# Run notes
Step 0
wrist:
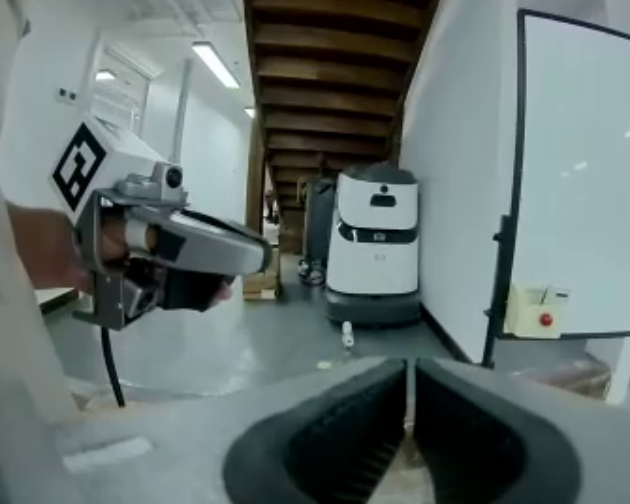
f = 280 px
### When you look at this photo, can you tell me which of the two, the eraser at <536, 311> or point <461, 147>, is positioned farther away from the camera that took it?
Point <461, 147>

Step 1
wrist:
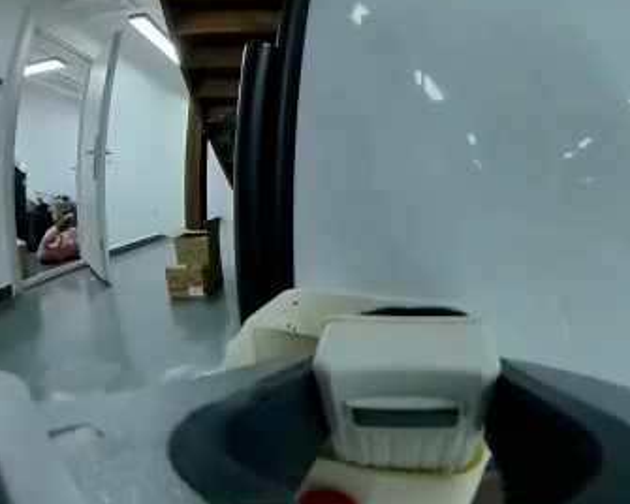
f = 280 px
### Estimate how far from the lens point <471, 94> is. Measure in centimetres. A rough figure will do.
Approximately 13 cm

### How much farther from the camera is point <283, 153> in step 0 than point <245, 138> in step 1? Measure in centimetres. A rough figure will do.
277 cm

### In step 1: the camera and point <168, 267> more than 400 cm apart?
Nope

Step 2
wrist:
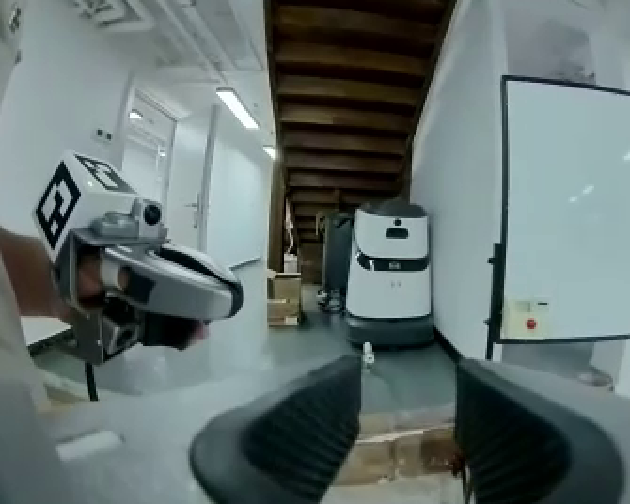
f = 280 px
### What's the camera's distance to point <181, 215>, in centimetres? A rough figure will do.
Approximately 290 cm

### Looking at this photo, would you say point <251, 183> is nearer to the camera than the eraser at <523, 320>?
Nope

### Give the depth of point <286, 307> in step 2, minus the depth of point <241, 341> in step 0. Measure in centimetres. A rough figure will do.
74 cm

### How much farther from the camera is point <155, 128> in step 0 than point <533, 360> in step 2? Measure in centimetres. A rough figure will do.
94 cm

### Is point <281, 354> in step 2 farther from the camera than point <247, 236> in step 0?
Yep

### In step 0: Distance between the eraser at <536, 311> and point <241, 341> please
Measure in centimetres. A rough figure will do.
Approximately 164 cm

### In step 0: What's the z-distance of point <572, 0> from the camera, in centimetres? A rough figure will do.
Approximately 87 cm

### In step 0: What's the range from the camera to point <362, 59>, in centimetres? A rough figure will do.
Approximately 187 cm

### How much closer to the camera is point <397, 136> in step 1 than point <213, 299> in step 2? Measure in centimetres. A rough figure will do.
5 cm

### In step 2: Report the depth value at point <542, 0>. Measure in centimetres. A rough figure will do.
Approximately 93 cm

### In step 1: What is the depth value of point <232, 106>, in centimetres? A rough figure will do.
Approximately 229 cm

